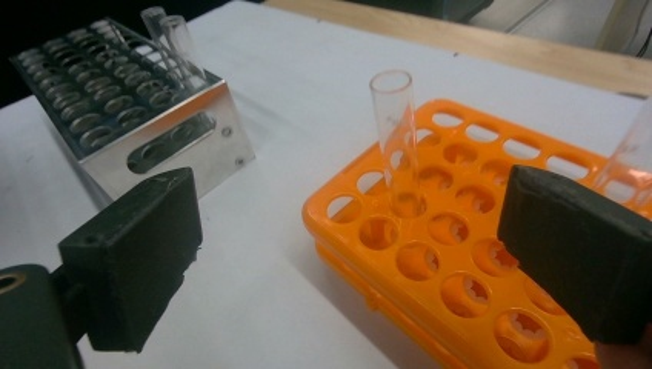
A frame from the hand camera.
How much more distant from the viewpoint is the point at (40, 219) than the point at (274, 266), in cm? 6.0 cm
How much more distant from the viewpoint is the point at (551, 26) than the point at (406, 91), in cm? 154.8 cm
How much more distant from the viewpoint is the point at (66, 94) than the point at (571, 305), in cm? 17.5 cm
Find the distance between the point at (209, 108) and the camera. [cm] 22.9 cm
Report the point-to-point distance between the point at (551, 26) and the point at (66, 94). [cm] 207.3 cm
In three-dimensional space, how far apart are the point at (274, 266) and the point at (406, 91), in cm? 13.8 cm
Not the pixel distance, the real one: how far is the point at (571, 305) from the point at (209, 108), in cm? 22.0 cm
